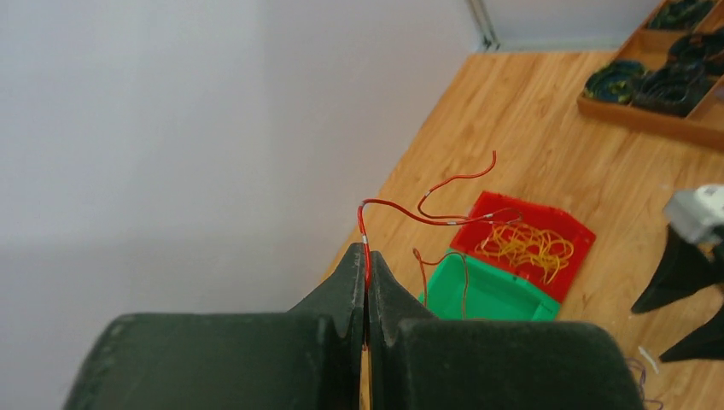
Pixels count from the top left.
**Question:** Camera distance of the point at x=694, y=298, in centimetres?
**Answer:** 47.1 centimetres

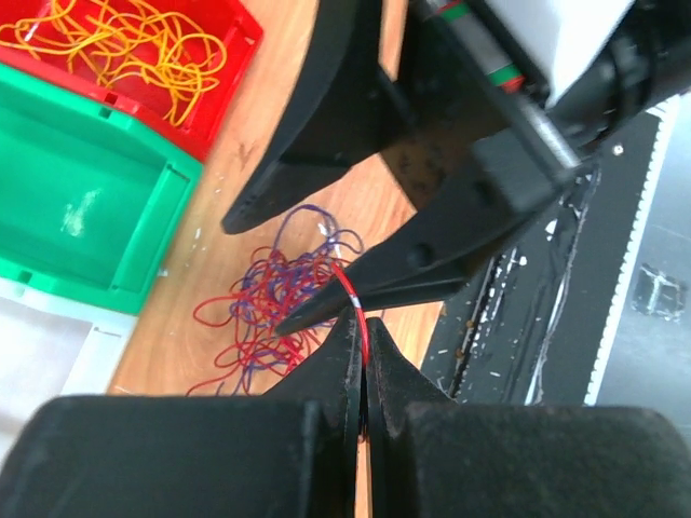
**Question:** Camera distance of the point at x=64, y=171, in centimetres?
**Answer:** 36.7 centimetres

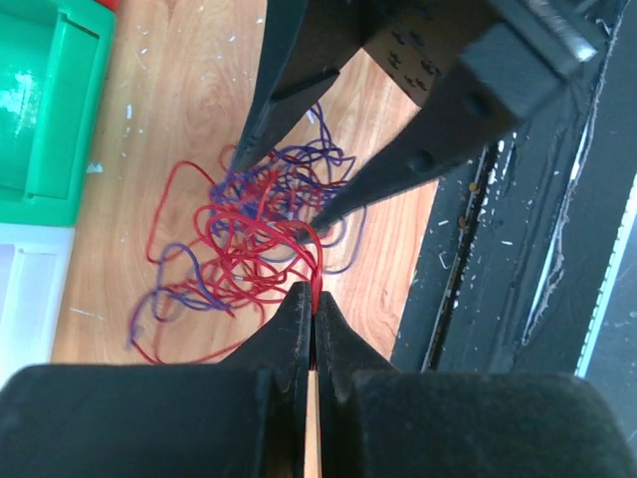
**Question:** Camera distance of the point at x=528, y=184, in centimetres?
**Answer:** 32.0 centimetres

